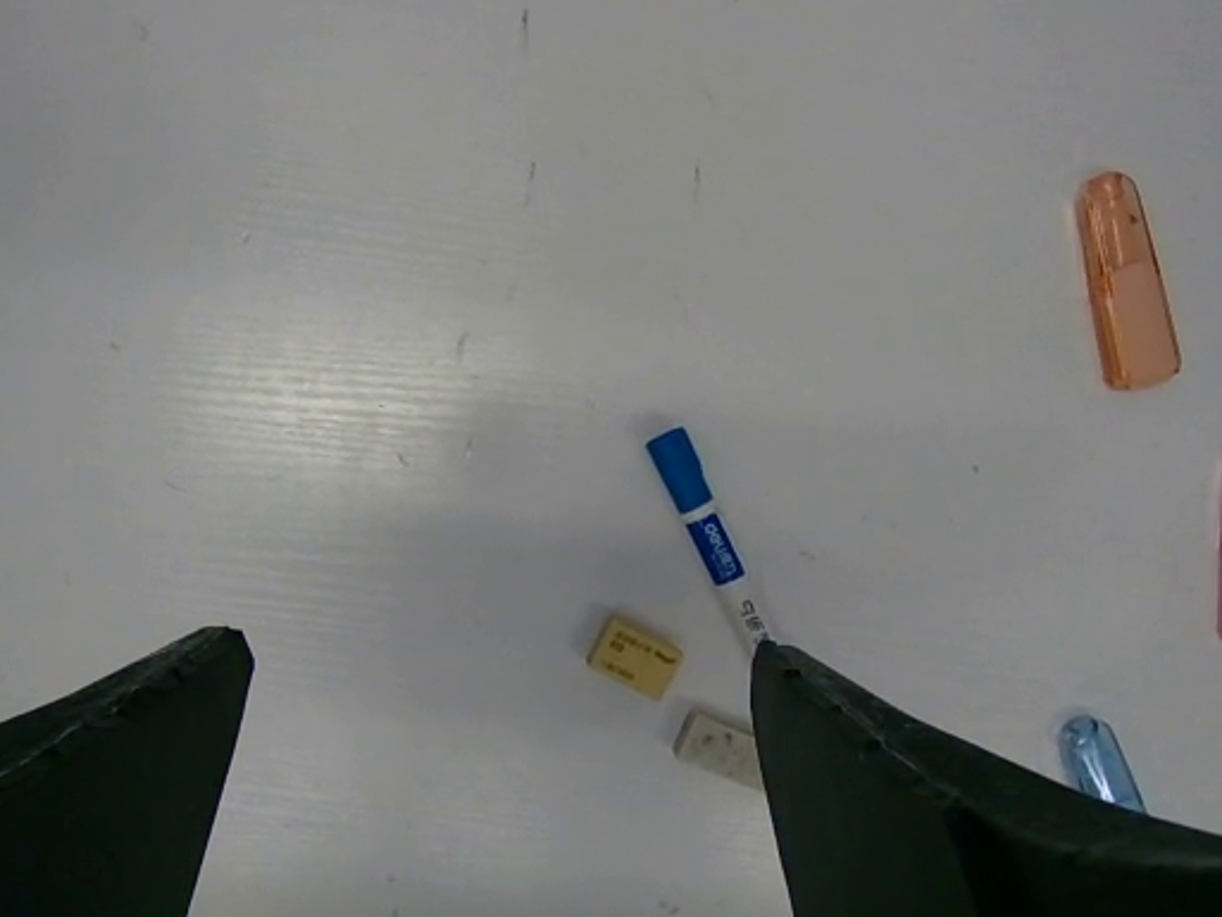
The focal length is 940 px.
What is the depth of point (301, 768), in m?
0.38
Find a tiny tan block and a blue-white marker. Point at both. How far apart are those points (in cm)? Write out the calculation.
Tiny tan block: at (630, 651), depth ≈ 37.1 cm
Blue-white marker: at (670, 448), depth ≈ 36.3 cm
Difference in the image plane ≈ 8.1 cm
Depth difference = 37.1 - 36.3 = 0.8 cm
Straight-line distance = √(difference in the image plane² + depth difference²) = √(8.1² + 0.8²) = 8.1 cm
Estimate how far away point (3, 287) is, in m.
0.35
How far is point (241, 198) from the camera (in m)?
0.35
